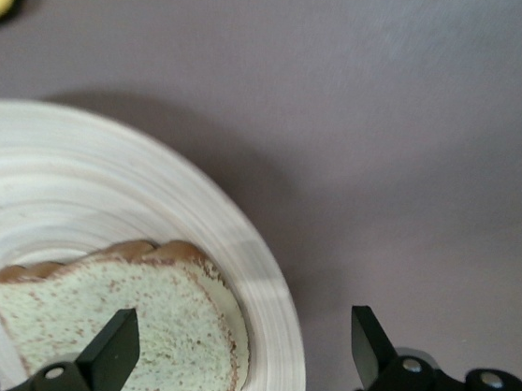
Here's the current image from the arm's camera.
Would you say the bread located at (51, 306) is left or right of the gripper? left
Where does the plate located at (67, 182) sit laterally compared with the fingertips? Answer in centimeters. left: 10 cm
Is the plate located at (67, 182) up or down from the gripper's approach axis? up
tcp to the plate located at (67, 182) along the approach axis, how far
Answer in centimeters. 5 cm
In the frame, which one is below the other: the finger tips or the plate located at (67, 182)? the finger tips
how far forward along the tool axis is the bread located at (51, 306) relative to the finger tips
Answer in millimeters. 44 mm
